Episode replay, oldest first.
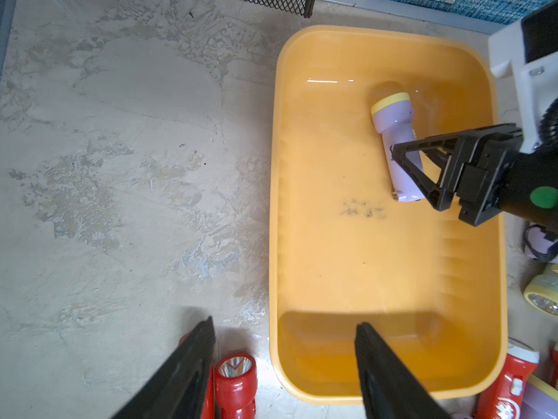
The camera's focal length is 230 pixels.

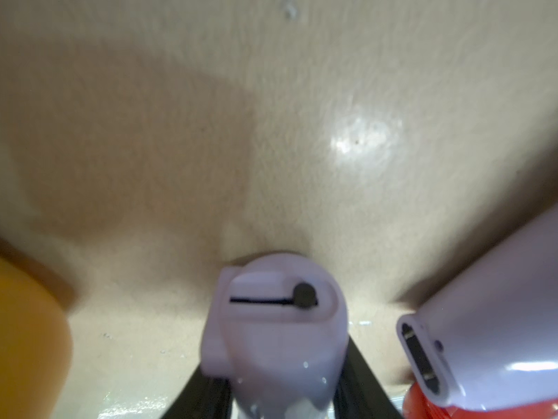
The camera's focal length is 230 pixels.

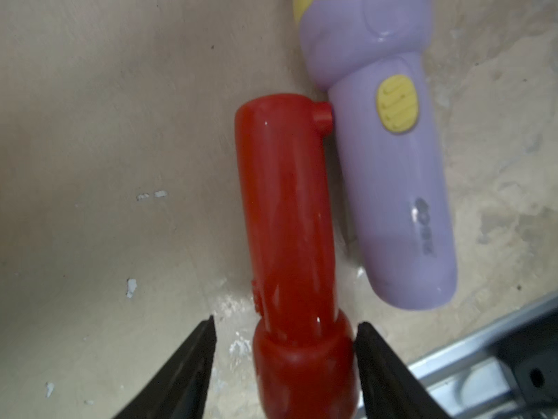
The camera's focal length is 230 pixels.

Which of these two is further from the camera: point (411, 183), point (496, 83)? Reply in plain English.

Of the two, point (411, 183) and point (496, 83), the farther is point (496, 83).

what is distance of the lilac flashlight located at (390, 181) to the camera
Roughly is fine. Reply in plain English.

The scene depth at the lilac flashlight located at (390, 181) is 82 mm.

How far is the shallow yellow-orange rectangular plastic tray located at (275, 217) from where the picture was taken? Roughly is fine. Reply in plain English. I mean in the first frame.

The z-distance from the camera to the shallow yellow-orange rectangular plastic tray located at (275, 217) is 221 mm.

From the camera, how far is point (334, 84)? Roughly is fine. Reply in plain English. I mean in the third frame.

The camera sees point (334, 84) at a depth of 87 mm.

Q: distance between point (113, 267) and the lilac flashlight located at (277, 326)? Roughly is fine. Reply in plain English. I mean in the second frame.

Point (113, 267) and the lilac flashlight located at (277, 326) sit about 51 mm from each other.

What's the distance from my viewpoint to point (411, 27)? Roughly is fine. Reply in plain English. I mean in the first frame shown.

The camera is separated from point (411, 27) by 321 mm.

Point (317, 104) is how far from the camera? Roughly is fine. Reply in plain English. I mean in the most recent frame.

From the lens, point (317, 104) is about 89 mm away.

